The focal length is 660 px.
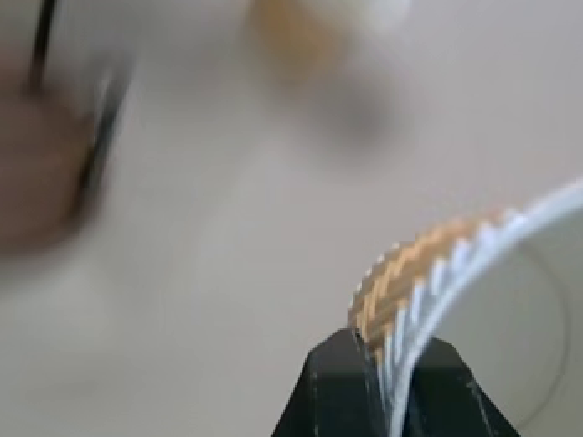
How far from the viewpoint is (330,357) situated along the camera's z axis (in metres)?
0.075

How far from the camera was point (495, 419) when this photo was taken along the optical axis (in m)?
0.069

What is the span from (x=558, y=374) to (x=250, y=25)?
0.278 m

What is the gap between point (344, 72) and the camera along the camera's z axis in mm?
384

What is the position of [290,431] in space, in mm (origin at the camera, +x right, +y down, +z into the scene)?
(0, 23, 70)

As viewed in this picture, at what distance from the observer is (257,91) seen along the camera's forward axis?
355 mm

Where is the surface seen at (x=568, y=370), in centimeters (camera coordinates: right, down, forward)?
(5.5, 3.0, 12.8)

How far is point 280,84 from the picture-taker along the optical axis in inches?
14.30

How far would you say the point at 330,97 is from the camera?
1.235 ft

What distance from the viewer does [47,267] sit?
0.285 metres

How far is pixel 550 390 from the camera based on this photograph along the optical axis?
0.131 m

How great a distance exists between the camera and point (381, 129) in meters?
0.388

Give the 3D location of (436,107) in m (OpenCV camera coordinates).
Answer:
(0.089, -0.067, 0.411)
